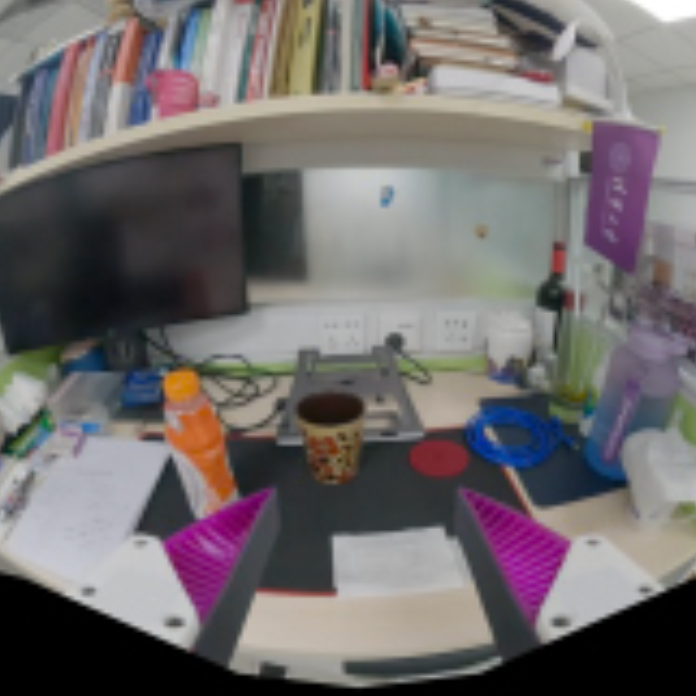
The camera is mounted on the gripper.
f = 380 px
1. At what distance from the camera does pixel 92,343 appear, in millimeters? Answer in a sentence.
The depth of pixel 92,343 is 703 mm.
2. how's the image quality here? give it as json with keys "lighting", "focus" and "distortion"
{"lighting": "bright indoor light", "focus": "soft and a bit blurry", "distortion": "strong fisheye curve"}
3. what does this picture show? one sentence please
it's a wide-angle view of a cluttered office desk with a monitor, a patterned cup and an orange drink bottle, seen from behind a gripper with purple ridged fingers.
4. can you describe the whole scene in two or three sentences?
a busy workspace has a dark mat, loose papers, a patterned cup, an orange drink bottle and a coiled blue cable on it. a black monitor stands on the left, and a shelf packed with books and folders runs across the top. a purple banner hangs on the right, and two purple gripper fingers reach in from the bottom.
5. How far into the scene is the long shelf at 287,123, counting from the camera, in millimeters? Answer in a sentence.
Measured from the camera, the long shelf at 287,123 is 465 mm away.
